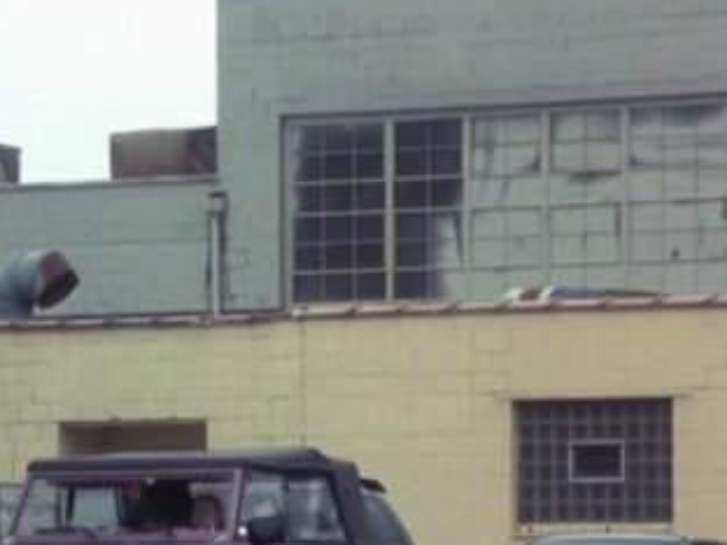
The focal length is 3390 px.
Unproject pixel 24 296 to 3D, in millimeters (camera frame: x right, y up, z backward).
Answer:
(-4139, -297, -41297)

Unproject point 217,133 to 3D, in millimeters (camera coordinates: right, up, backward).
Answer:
(-1944, 1851, -45281)

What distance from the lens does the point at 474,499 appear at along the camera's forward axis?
118ft

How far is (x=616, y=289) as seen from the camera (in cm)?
4158

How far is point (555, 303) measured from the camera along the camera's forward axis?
35842mm

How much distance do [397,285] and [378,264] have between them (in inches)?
16.3

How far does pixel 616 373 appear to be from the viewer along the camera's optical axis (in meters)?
35.4

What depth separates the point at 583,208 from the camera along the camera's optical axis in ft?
140

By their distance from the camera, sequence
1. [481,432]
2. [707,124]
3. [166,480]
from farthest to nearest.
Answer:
1. [707,124]
2. [481,432]
3. [166,480]

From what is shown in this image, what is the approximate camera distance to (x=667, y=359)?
3526 centimetres

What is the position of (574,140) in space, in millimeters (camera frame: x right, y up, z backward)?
(2650, 1656, -42883)

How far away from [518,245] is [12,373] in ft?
25.6

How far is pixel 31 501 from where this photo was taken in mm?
20923

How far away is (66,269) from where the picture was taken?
41.8 m

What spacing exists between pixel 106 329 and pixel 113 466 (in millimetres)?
16735

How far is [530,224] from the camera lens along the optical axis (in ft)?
140

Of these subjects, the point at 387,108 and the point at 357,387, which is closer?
the point at 357,387

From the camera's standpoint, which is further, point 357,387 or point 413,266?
point 413,266

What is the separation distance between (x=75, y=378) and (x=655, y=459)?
6598 mm

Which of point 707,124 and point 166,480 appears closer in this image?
point 166,480

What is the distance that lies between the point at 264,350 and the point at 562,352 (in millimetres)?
3360

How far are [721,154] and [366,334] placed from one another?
7498mm

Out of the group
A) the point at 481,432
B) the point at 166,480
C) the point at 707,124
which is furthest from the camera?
the point at 707,124
